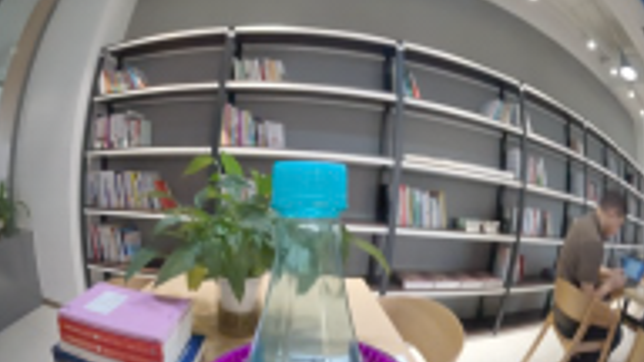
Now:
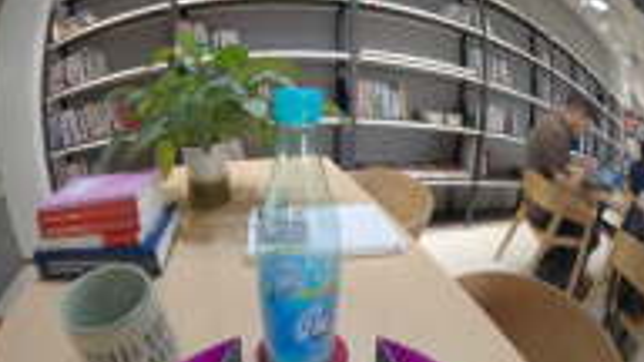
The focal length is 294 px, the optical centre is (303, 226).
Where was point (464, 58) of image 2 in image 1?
[504, 160]
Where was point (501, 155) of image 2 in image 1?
[534, 259]
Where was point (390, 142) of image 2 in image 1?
[426, 250]
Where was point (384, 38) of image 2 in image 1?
[427, 141]
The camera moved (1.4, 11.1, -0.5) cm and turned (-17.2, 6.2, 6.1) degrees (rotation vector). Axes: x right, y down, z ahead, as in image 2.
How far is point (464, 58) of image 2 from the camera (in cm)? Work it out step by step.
In image 1: (504, 160)
Lens distortion: too large to triangulate
Depth: about 185.9 cm
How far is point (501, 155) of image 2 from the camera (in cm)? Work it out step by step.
In image 1: (534, 259)
Lens distortion: too large to triangulate
Depth: about 237.0 cm
